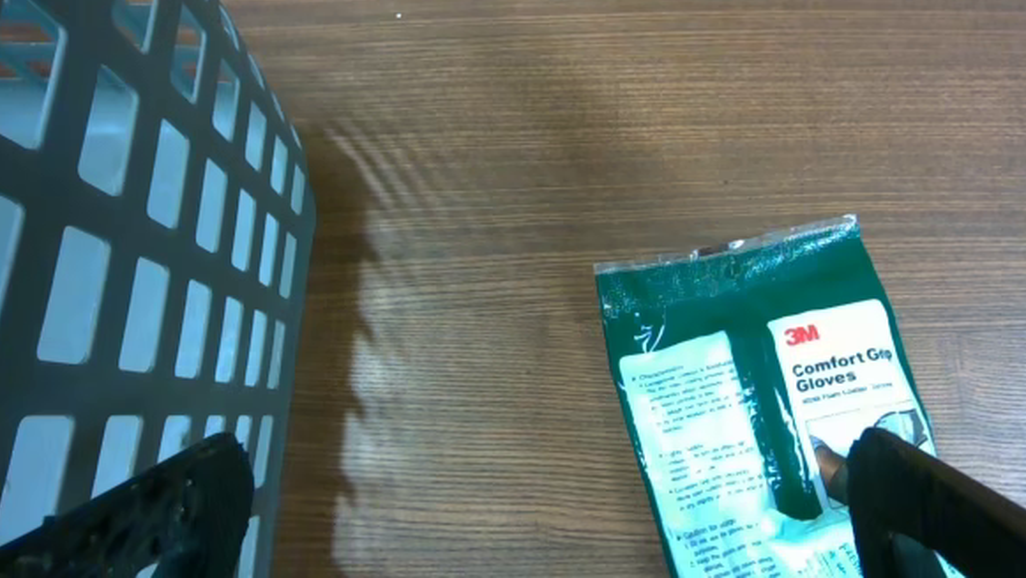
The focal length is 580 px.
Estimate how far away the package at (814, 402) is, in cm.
26.2
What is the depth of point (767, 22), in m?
0.325
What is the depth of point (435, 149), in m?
0.305
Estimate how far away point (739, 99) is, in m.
0.312
